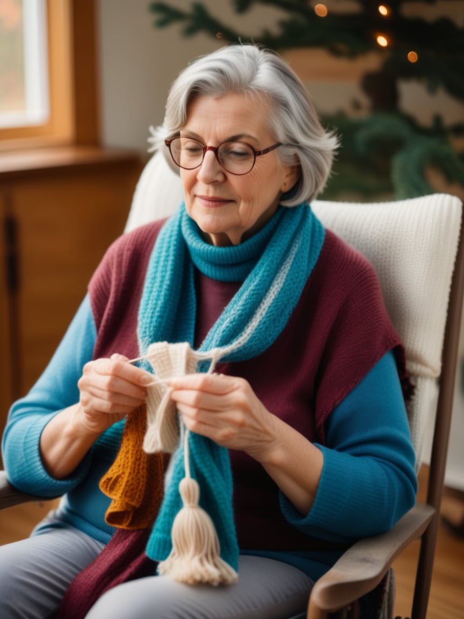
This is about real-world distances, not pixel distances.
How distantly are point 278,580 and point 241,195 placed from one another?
2.11ft

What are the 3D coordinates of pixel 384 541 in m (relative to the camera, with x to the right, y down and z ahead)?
(0.24, 0.37, 1.20)

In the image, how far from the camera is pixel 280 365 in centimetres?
134

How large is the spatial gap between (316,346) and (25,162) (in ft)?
5.32

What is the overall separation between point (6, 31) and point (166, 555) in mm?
2169

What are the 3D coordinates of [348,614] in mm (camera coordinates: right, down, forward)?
(173, 450, 1125)

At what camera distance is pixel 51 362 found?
1505mm

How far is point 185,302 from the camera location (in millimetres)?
1421

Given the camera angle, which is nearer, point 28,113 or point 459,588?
point 459,588

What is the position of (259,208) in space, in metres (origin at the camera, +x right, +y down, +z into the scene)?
(0.05, -0.18, 1.36)

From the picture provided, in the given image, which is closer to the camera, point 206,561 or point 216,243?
point 206,561

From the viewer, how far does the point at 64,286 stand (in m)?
2.80

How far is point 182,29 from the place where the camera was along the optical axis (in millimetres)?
2668

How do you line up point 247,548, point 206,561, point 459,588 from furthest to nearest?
point 459,588 > point 247,548 > point 206,561

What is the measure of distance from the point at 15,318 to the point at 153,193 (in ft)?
3.72

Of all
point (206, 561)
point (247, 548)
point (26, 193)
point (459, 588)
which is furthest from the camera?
point (26, 193)

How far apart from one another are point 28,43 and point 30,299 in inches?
36.9

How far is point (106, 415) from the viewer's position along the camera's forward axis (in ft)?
4.06

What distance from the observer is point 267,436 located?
113 centimetres

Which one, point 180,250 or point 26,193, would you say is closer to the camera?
point 180,250

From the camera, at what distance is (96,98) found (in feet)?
9.55

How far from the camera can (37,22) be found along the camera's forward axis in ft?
9.05

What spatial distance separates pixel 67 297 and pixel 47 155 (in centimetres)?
52
